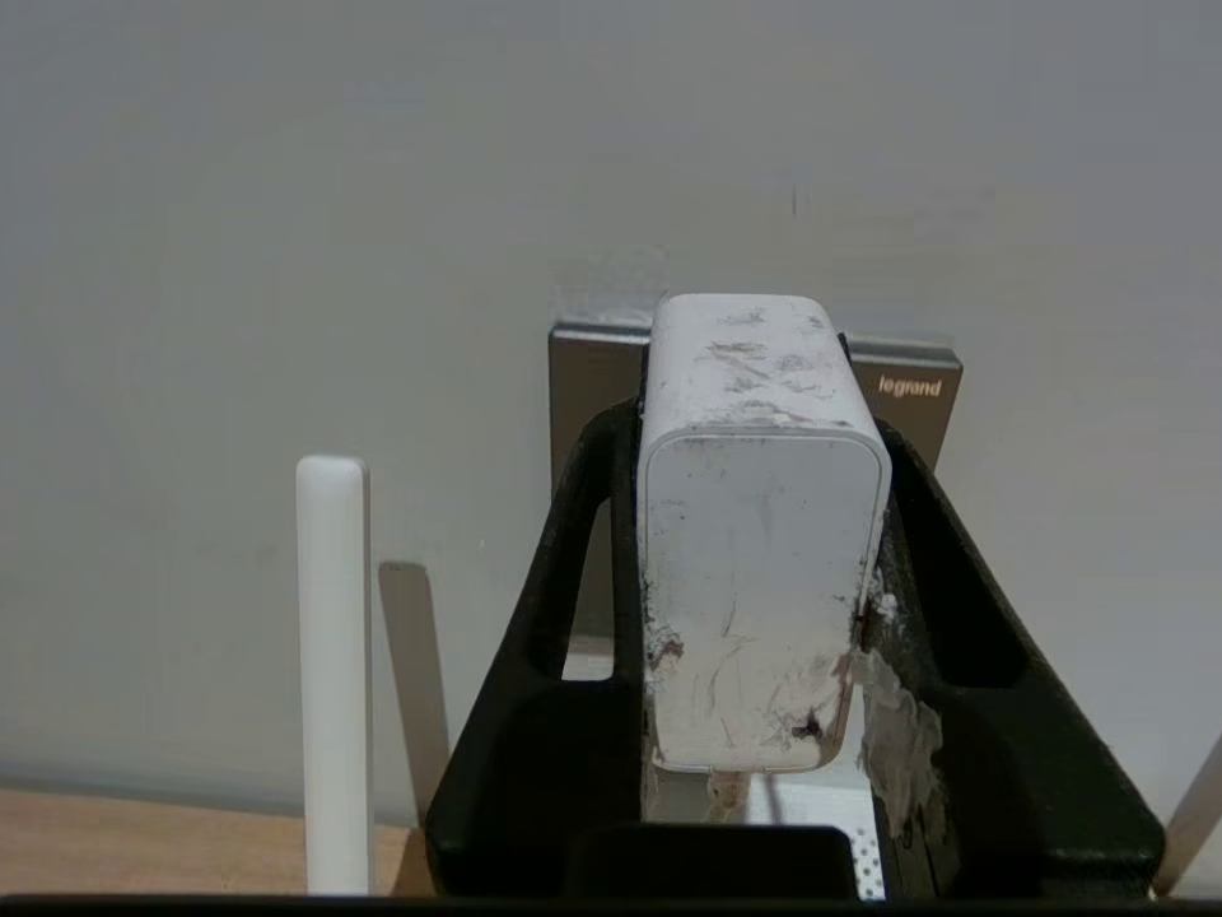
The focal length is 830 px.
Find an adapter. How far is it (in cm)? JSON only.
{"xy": [759, 548], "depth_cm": 10.3}
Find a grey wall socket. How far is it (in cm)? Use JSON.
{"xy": [918, 382], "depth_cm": 18.8}
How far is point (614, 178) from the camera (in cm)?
17.5
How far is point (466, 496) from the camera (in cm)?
22.3
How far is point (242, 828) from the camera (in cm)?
28.8
